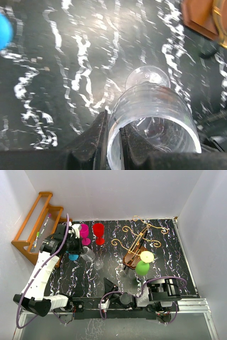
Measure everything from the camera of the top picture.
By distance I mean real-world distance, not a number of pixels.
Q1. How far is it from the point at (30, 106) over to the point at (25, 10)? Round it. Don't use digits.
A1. Seven inches.

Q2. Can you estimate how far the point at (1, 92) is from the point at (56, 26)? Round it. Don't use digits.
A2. Six inches.

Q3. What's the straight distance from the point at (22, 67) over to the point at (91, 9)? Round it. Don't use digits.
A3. Seven inches.

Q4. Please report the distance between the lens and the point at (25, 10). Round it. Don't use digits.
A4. Thirteen inches.

